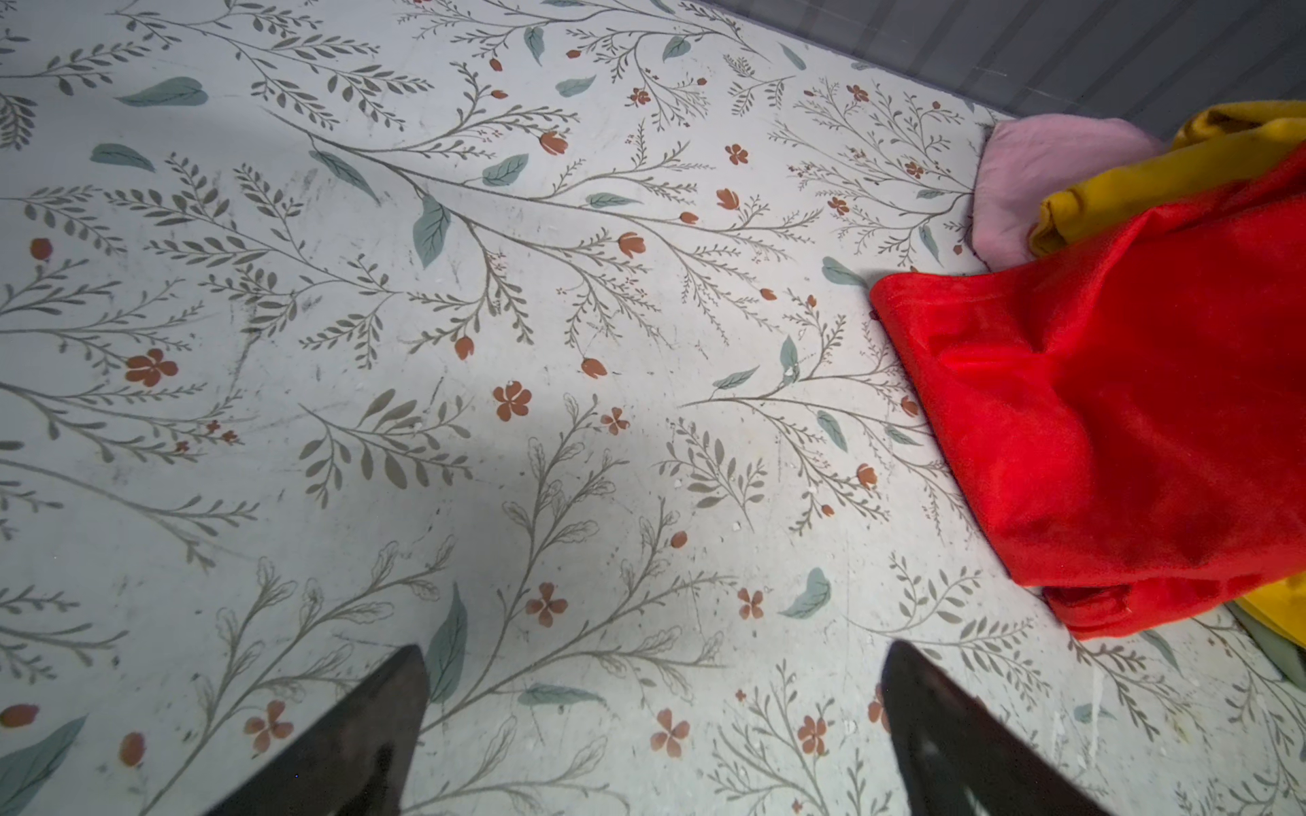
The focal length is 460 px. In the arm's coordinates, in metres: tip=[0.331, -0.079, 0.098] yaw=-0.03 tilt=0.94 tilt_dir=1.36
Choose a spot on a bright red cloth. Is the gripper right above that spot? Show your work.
Bright red cloth: pixel (1131, 423)
Going straight down, the gripper lands at: (594, 661)
Gap right in the picture ≈ 0.246 m
Gap up in the picture ≈ 0.091 m
Picture right, in the arm's axes = (cos(yaw), sin(yaw)) = (cos(-0.03), sin(-0.03)) = (1.000, -0.030)
Picture up, in the arm's axes = (-sin(yaw), cos(yaw)) = (0.030, 1.000)
Move = gap right × picture right + gap up × picture up = 0.246 × (1.000, -0.030) + 0.091 × (0.030, 1.000) = (0.249, 0.084) m
Goal = tip + move = (0.331, -0.079) + (0.249, 0.084) = (0.580, 0.005) m
Distance to move = √(0.249² + 0.084²) = 0.263 m
Lined up (within 0.02 m)? 0.263 ≥ 0.02, so no
